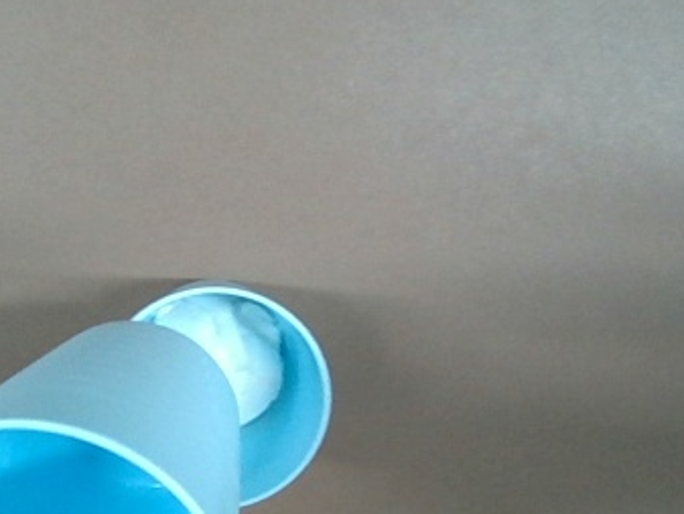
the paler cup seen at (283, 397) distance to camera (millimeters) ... 329
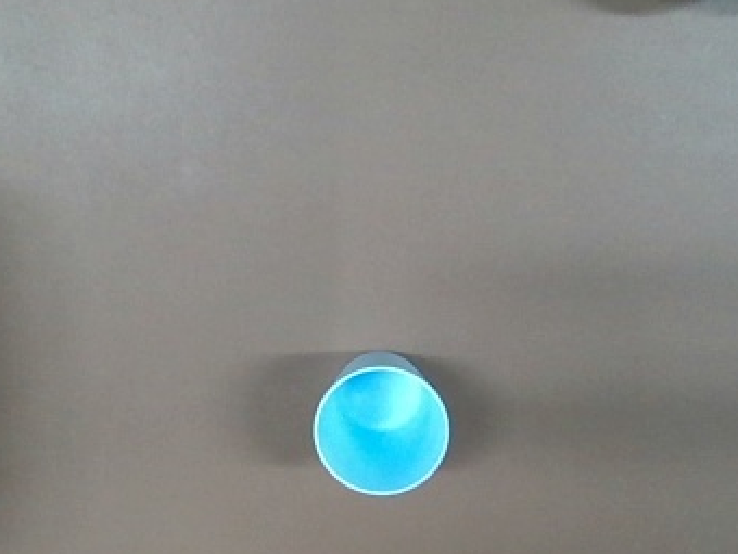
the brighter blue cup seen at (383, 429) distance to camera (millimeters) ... 553
